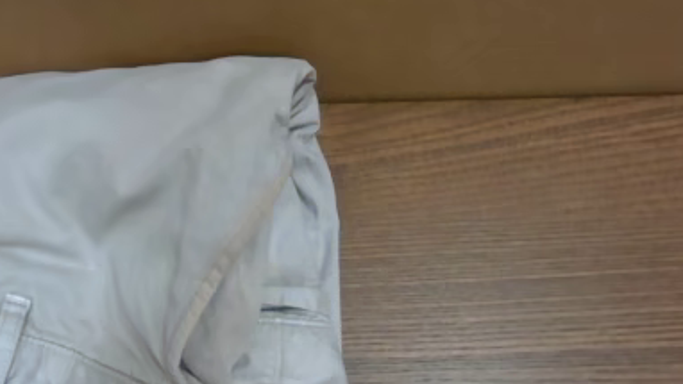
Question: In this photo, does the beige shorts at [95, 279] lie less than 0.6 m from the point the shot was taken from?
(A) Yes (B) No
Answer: (A) Yes

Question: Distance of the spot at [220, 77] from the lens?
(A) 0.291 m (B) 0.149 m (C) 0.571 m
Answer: (A) 0.291 m

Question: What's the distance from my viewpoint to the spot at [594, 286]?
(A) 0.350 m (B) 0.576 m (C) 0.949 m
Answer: (A) 0.350 m

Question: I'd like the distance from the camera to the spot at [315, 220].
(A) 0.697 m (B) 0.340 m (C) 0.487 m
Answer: (B) 0.340 m

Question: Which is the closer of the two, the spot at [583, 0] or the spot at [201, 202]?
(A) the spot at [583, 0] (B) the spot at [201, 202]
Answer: (B) the spot at [201, 202]

